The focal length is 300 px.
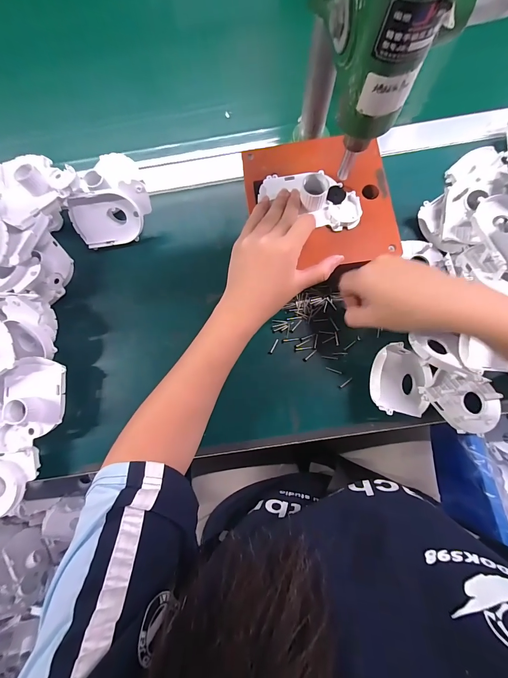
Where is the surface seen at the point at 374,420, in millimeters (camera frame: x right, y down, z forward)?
(139, 94, 353)

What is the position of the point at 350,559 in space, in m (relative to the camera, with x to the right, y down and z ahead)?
(0.068, 0.156, 0.214)

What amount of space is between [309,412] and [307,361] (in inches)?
2.31

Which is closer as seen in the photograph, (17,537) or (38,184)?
(38,184)

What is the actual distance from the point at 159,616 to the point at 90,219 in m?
0.404

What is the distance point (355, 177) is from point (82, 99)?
1.904m

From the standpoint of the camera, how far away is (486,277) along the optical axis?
323 millimetres

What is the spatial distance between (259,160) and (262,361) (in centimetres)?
22.9

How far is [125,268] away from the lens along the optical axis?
1.286 ft

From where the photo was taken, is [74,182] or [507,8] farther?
[74,182]

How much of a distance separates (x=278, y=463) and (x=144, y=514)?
0.318 meters

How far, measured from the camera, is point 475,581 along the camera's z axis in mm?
182

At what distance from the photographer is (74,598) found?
0.655 ft

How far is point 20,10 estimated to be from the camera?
1.242 meters

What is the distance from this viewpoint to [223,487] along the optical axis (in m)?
0.502

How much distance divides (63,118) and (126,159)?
170.8 cm

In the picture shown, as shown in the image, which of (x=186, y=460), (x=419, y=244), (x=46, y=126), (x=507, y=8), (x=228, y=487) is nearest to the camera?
(x=507, y=8)

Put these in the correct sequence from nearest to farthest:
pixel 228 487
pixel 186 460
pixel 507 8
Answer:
pixel 507 8
pixel 186 460
pixel 228 487

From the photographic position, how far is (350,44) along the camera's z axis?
183 mm

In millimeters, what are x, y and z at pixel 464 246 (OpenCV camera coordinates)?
(245, -108, 356)

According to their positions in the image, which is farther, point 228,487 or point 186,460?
point 228,487

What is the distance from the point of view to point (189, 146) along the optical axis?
0.427 meters

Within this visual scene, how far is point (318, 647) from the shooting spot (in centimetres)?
17.2
